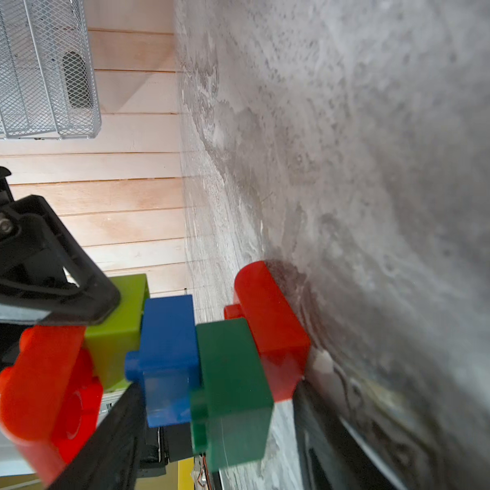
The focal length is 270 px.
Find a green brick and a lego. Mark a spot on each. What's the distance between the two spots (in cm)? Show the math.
Green brick: pixel (233, 399), depth ≈ 7.8 cm
Lego: pixel (162, 366), depth ≈ 8.4 cm
Offset across the image ≈ 2.2 cm
Depth offset = 8.4 - 7.8 = 0.6 cm
Straight-line distance = sqrt(offset across the image^2 + depth offset^2) = sqrt(2.2^2 + 0.6^2) = 2.3 cm
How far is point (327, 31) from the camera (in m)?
0.07
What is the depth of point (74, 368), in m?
0.09
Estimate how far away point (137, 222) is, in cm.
60.1
